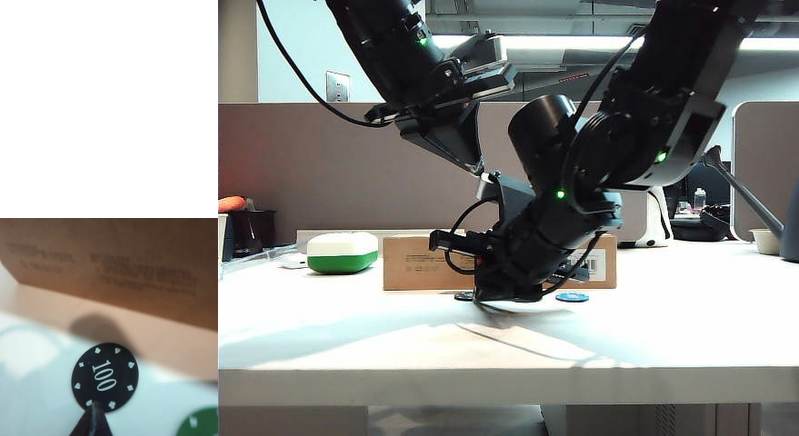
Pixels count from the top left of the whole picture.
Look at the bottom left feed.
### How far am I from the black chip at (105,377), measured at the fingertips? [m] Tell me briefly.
Distance is 0.019 m.

